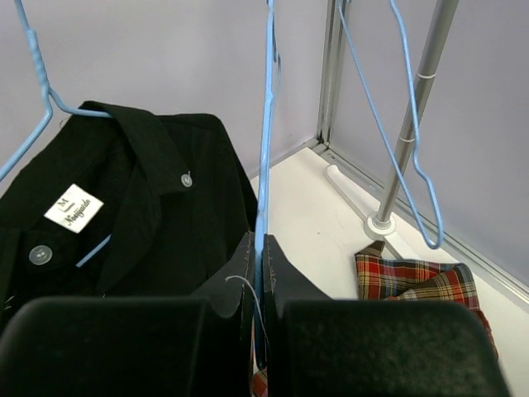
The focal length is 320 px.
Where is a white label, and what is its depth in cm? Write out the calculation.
Location: (74, 210)
Edges: (61, 225), (87, 193)
Size in pixels = sqrt((87 - 61)**2 + (225 - 193)**2) = 41 px
Real size ~ 3.0 cm
Distance from the camera = focal length * real size / size in pixels = 320 * 3.0 / 41 = 23.4 cm
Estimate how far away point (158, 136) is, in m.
0.266
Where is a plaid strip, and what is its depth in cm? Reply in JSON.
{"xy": [390, 280], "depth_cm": 56.7}
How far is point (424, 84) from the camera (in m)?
0.386
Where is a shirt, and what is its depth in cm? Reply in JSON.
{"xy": [168, 178], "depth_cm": 25.7}
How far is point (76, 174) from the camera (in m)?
0.248
